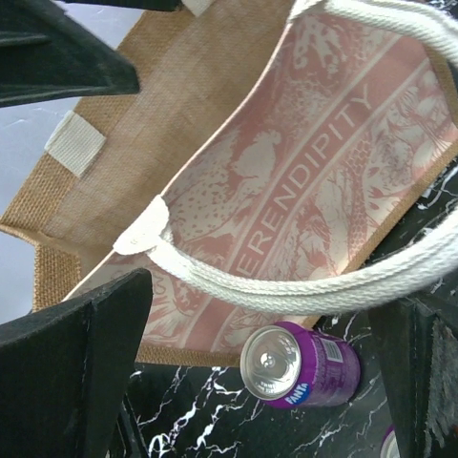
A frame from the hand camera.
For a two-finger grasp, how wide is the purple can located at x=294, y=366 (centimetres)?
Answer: 5.8
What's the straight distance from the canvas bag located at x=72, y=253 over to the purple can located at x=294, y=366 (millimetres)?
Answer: 191
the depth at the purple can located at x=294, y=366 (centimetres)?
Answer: 27.4
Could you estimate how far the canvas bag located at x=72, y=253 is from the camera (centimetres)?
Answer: 28.9
